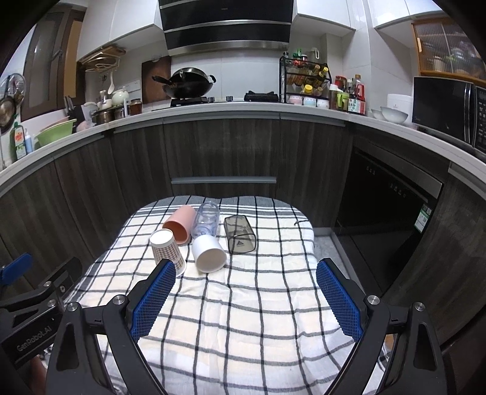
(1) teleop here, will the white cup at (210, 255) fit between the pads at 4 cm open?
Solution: no
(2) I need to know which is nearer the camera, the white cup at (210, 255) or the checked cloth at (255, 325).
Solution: the checked cloth
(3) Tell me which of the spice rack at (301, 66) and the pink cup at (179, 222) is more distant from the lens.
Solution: the spice rack
